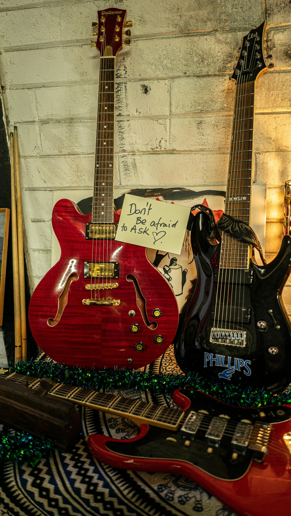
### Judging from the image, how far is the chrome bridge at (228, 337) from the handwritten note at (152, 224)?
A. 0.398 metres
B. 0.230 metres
A

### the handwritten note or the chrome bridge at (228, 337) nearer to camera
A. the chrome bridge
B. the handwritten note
A

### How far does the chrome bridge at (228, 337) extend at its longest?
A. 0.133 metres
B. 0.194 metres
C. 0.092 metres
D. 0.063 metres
C

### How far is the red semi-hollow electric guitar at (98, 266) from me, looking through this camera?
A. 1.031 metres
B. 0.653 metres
A

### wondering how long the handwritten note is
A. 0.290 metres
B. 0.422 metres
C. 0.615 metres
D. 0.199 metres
D

